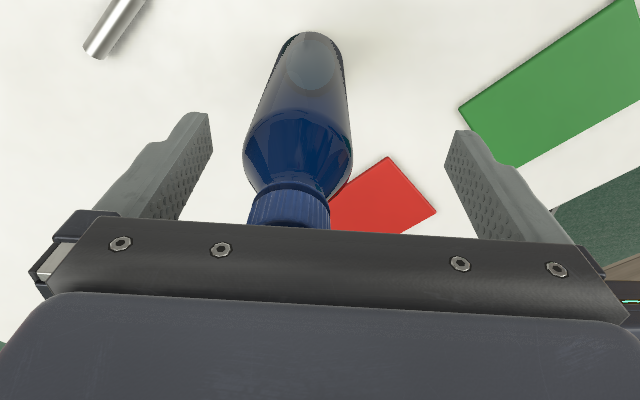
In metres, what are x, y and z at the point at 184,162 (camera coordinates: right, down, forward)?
(-0.051, -0.014, 0.129)

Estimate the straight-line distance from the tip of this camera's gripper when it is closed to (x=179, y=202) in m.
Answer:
0.073

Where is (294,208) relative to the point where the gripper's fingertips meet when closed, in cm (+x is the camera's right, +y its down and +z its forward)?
(-1.3, 3.1, -5.0)

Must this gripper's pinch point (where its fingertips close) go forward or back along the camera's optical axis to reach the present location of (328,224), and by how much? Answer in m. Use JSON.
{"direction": "back", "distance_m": 0.042}

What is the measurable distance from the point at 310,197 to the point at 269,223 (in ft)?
0.062

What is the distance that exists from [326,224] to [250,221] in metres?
0.025

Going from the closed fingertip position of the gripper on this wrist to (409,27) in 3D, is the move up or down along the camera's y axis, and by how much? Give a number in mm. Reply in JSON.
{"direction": "up", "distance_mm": 100}

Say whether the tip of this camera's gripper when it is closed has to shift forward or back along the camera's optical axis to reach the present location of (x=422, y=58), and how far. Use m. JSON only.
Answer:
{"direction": "forward", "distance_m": 0.108}

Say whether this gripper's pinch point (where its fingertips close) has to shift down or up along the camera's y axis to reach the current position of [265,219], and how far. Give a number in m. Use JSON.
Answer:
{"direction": "down", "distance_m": 0.034}

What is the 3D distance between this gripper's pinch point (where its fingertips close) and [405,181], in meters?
0.191

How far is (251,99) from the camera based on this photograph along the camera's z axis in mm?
292

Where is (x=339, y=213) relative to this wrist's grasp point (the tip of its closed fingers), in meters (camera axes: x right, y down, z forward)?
(0.015, 0.042, 0.201)

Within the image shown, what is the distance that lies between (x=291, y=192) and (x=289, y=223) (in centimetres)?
1.5

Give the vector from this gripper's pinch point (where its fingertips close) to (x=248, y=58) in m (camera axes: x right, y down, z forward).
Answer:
(-0.061, -0.084, 0.110)

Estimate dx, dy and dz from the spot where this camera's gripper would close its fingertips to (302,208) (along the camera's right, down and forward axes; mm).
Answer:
(-11, 31, -48)

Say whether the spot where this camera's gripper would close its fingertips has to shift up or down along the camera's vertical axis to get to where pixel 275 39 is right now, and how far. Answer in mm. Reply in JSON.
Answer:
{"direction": "up", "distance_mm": 94}

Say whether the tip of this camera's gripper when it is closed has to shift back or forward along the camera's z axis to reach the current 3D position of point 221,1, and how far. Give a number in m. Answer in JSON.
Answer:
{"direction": "forward", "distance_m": 0.086}

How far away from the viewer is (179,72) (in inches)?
11.01

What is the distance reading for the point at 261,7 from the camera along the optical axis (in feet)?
0.819

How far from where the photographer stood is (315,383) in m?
0.051
